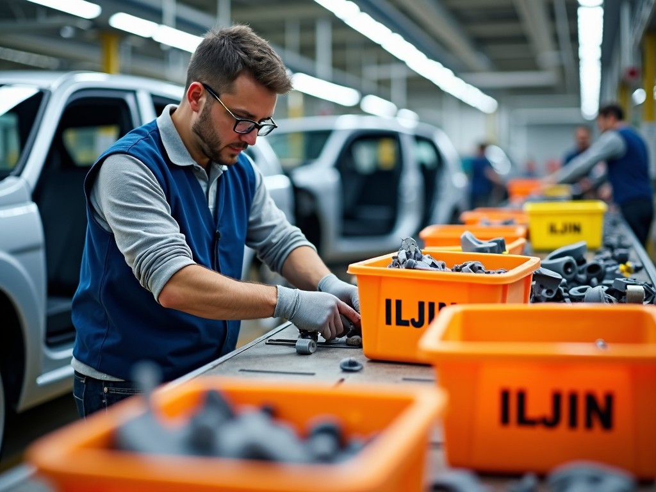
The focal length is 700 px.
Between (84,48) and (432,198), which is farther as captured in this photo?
(84,48)

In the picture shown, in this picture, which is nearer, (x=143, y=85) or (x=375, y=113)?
(x=143, y=85)

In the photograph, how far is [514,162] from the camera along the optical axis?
20828 mm

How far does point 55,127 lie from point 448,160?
19.4 feet

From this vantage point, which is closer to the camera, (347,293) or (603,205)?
(347,293)

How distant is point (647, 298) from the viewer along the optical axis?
2055 millimetres

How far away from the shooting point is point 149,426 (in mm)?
796

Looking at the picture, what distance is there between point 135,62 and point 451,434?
637 inches

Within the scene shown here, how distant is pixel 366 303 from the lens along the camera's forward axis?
1.65 meters

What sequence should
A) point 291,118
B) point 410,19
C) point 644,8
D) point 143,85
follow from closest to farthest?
1. point 143,85
2. point 644,8
3. point 410,19
4. point 291,118

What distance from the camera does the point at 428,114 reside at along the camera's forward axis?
94.9 feet

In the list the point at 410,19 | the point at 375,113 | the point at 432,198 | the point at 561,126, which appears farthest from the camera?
the point at 561,126

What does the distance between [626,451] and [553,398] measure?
13cm

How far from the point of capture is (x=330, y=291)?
209 cm

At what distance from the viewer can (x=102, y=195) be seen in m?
1.82

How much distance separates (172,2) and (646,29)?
499cm

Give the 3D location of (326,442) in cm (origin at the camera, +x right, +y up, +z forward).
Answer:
(0, -24, 84)

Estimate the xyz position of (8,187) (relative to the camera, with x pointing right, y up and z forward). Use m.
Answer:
(-1.29, 0.24, 2.84)

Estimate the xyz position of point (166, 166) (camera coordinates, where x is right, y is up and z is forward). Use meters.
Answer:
(-0.44, 0.22, 1.92)

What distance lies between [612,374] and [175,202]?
4.20 feet

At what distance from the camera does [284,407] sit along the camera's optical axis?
950 mm

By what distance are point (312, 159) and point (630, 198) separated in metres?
3.22

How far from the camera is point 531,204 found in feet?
12.0
